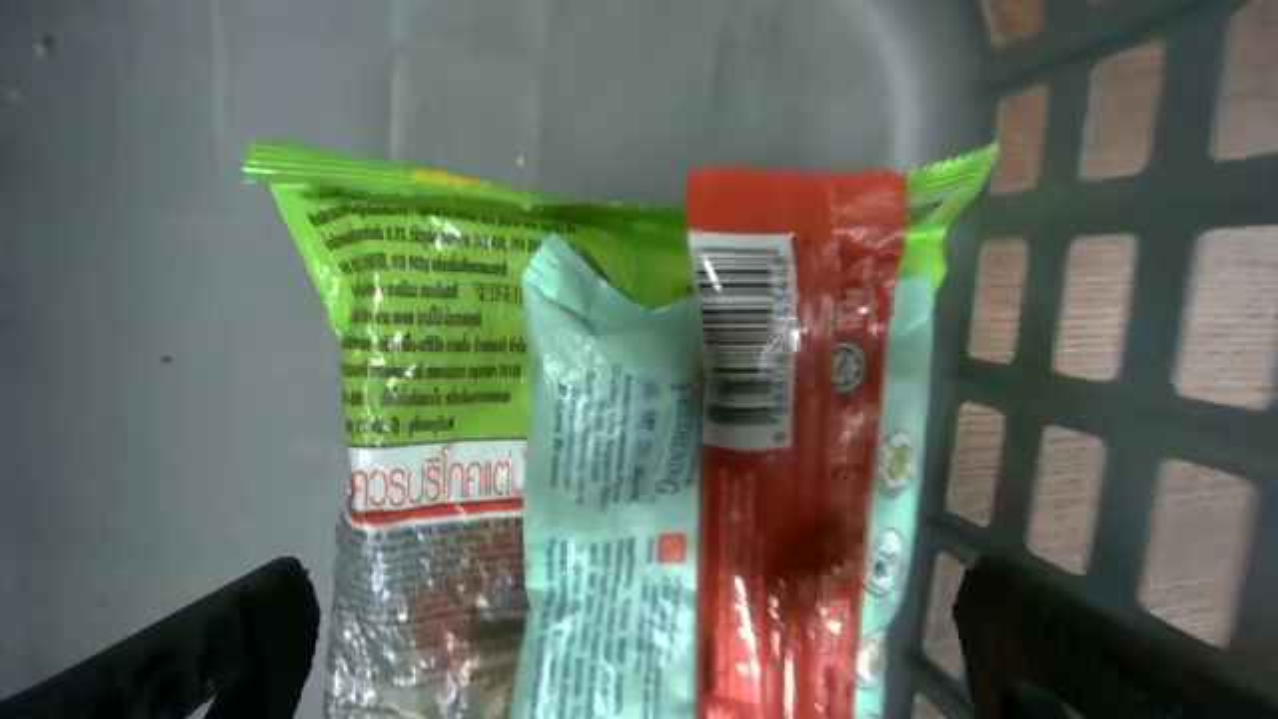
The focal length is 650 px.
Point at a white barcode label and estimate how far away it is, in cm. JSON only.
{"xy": [743, 262], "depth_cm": 9.7}
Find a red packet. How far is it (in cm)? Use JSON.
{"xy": [795, 236], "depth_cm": 9.8}
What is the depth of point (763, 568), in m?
0.105
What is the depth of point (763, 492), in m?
0.102
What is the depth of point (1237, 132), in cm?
9.4
